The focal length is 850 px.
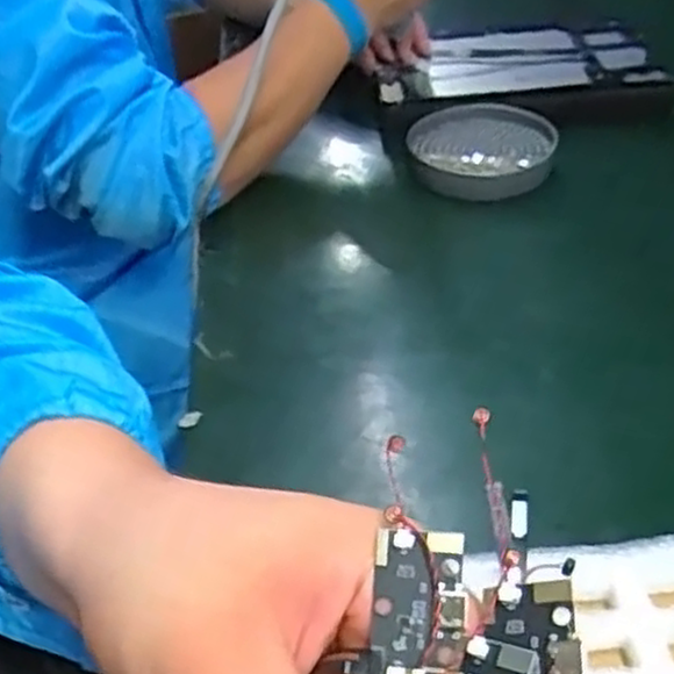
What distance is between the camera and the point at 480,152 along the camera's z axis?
0.733 metres

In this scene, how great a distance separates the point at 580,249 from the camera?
66.5 cm

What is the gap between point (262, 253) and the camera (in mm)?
665

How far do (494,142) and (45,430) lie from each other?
1.832 ft

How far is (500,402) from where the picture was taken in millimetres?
524

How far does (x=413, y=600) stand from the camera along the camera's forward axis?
0.190 meters

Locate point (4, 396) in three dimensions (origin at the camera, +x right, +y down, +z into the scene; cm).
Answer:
(-11.2, 2.1, 28.1)

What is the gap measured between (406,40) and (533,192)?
235 mm

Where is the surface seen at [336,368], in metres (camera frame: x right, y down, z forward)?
(-0.001, 0.023, 0.561)

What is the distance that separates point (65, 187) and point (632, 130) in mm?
495

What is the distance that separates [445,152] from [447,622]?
1.907ft

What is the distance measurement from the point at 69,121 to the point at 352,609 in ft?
1.650

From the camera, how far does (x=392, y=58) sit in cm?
81.4

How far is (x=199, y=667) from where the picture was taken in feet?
0.575

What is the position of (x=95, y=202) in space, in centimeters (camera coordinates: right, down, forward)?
(-17.7, -9.4, 63.2)

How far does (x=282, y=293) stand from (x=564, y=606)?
463 millimetres

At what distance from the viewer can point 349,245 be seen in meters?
0.682

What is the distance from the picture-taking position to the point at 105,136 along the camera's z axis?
2.002 ft
